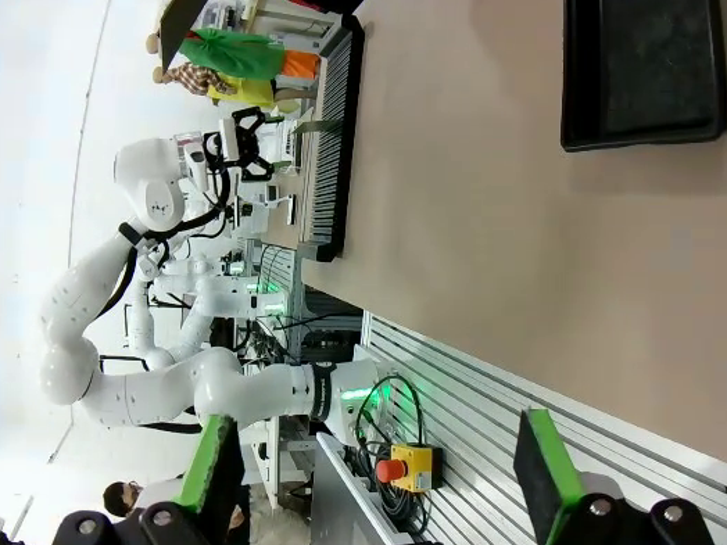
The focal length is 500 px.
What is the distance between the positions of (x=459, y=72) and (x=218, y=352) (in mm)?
714

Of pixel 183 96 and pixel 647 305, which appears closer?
pixel 647 305

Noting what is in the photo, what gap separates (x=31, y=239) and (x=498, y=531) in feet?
18.358

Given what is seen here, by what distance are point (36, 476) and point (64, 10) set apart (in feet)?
15.831

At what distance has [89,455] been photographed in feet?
14.639

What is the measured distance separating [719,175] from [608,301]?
12.2 centimetres

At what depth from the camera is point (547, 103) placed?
39.8cm

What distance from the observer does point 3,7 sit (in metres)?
3.957

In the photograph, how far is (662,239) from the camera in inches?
11.03

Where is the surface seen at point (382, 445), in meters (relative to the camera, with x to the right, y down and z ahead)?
(0.038, 0.348, 0.964)

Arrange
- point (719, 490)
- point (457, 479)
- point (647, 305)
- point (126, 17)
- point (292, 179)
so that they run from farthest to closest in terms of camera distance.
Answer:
point (126, 17), point (292, 179), point (457, 479), point (719, 490), point (647, 305)

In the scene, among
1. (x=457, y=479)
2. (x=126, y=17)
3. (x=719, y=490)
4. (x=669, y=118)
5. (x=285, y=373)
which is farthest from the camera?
(x=126, y=17)

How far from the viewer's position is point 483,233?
48.9 centimetres

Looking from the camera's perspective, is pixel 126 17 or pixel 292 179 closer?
pixel 292 179

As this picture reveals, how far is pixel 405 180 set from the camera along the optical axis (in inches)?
26.61

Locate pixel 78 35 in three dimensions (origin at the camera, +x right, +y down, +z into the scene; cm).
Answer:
(-307.9, -258.7, 437.2)

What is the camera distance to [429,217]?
1.981ft

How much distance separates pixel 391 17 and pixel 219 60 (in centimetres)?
311.5

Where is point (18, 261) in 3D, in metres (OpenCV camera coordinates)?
(-3.816, -0.142, 4.620)

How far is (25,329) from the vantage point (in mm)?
4746

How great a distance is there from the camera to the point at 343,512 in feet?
3.605

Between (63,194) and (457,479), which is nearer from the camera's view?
(457,479)

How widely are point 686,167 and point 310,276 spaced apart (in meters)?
0.968
